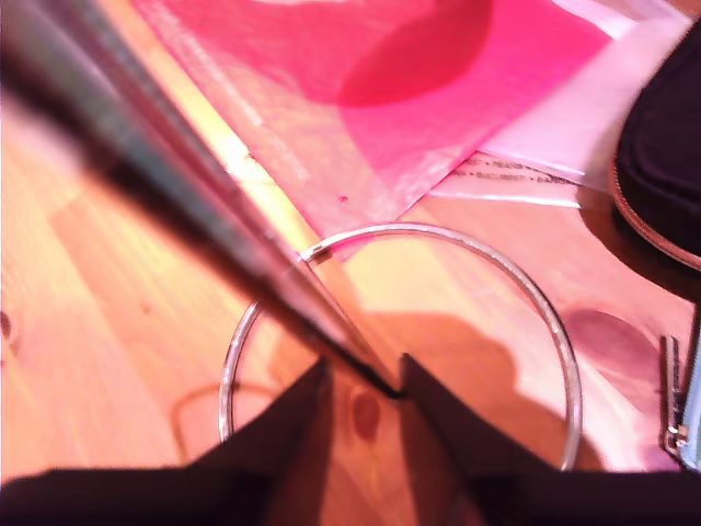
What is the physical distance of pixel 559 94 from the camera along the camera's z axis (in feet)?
0.724

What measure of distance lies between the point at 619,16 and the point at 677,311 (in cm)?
13.9

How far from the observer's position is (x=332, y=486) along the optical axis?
0.184m

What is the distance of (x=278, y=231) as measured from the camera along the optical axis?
8.94 inches

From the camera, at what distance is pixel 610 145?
0.208 metres

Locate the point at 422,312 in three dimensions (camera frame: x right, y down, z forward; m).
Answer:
(0.026, 0.019, 0.201)

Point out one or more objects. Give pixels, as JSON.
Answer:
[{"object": "metallic stand", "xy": [264, 275]}]

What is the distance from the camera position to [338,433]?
19.0 cm

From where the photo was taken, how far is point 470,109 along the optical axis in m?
0.225

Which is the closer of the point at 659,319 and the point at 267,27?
the point at 659,319

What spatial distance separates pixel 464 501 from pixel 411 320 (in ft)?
0.412

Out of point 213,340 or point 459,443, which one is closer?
point 459,443

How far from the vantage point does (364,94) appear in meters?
0.241

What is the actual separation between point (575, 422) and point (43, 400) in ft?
0.723

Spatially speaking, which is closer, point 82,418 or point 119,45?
point 82,418

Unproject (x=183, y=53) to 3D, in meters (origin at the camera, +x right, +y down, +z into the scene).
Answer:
(-0.096, -0.117, 0.275)

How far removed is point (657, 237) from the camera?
159 millimetres

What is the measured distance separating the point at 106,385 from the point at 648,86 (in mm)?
242
